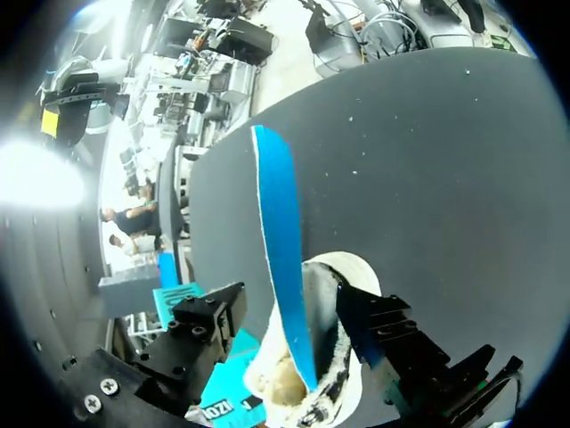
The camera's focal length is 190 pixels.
As far as I can tell, the black table located at [428, 160] is 10.5 cm from the camera.
As far as I can tell, the spot at [317, 252] is 18.6 cm from the camera.
As far as I can tell, the spot at [446, 193] is 9.7 cm from the camera.
As far as I can tell, the spot at [225, 167] is 33.9 cm from the camera.
As far as I can tell, the spot at [264, 286] is 25.7 cm from the camera.
As far as I can tell, the spot at [254, 306] is 28.1 cm from the camera.
The direct distance between the spot at [254, 306] and the black table located at [428, 160] works out to 30.1 cm.
The spot at [225, 167] and the spot at [317, 252] are 25.4 cm apart.
